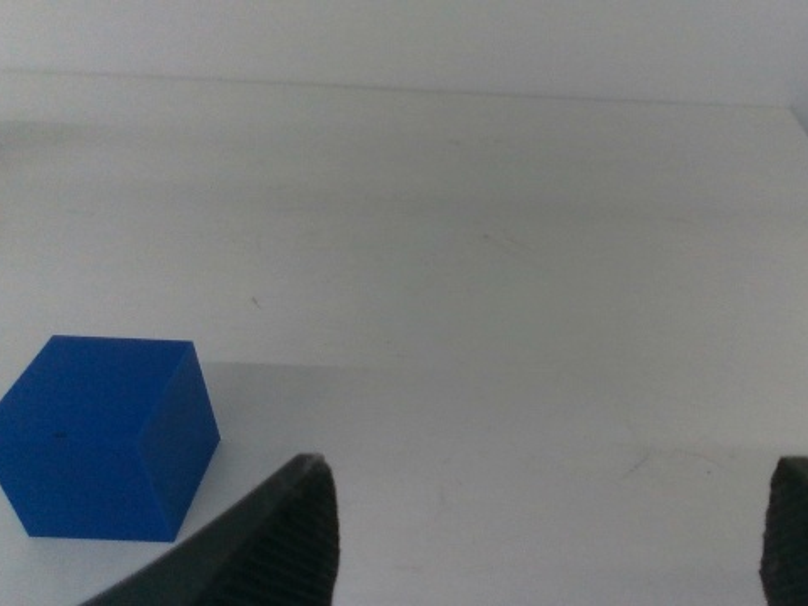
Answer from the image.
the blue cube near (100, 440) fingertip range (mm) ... 182
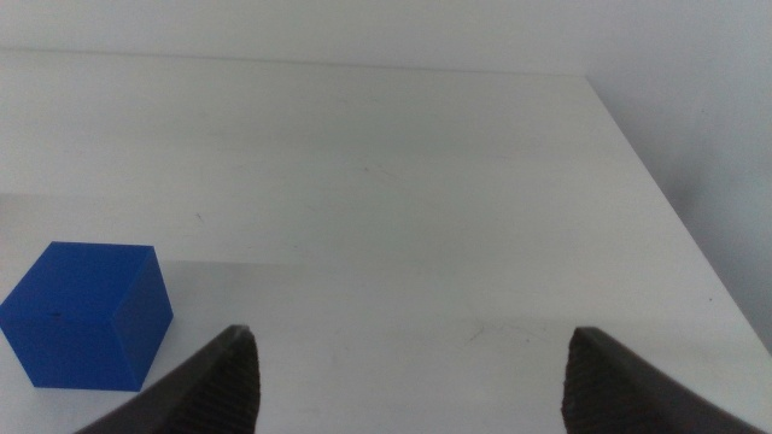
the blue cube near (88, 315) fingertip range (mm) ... 182
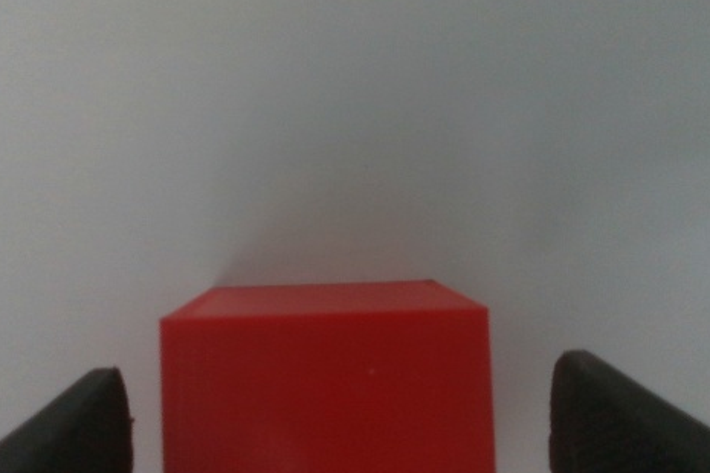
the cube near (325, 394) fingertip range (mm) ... 7
